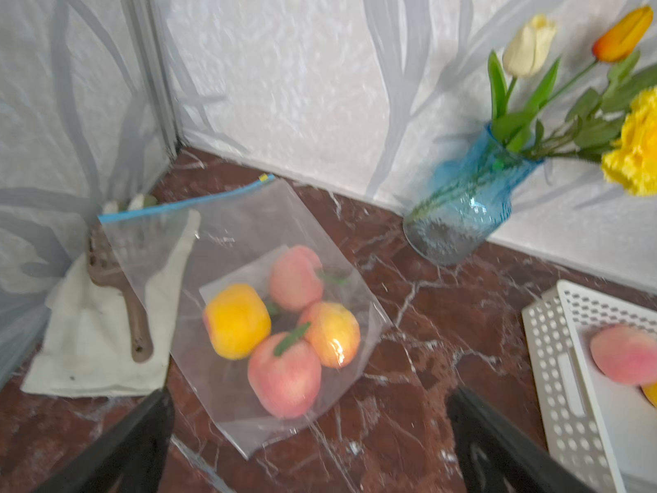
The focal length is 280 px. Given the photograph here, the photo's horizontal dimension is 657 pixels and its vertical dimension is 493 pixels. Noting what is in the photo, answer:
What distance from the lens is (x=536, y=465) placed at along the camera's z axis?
6.6cm

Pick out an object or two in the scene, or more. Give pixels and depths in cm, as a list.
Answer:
- filled bag [225, 231]: 41.6 cm

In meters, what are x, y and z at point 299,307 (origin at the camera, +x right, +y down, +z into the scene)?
(-0.035, 0.068, 0.326)

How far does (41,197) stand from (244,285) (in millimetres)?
260

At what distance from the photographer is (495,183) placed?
38.1cm

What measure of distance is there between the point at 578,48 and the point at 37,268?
70.2cm

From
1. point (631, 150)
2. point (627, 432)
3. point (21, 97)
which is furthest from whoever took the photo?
point (627, 432)

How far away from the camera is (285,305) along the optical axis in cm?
33.2

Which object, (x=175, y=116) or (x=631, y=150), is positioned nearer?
(x=631, y=150)

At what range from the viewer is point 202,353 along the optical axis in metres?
0.322

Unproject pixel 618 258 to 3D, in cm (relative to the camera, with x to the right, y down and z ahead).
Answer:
(56.7, 2.2, 58.0)

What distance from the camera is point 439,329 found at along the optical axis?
0.420 m

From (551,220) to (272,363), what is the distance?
559mm

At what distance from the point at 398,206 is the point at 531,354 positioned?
0.297 meters

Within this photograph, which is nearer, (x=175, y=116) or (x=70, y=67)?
(x=70, y=67)

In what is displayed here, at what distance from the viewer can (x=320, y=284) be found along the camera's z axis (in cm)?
34.0

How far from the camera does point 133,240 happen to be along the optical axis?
0.345 metres

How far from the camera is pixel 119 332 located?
0.303m
